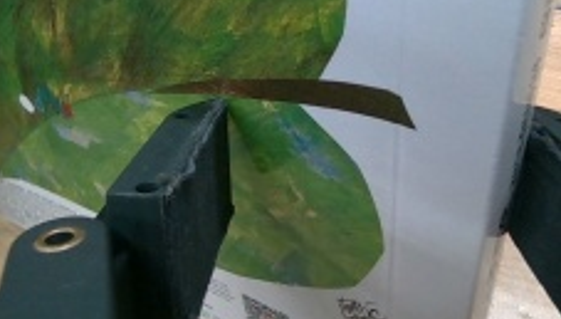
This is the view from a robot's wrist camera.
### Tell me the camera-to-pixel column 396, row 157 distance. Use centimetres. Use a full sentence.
In camera coordinates, pixel column 396, row 157 has a depth of 8.0 centimeters.

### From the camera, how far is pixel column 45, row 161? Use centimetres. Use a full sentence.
The camera sees pixel column 45, row 161 at a depth of 16.8 centimeters.

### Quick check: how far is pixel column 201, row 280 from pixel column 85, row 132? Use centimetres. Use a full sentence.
The distance of pixel column 201, row 280 from pixel column 85, row 132 is about 6.8 centimeters.

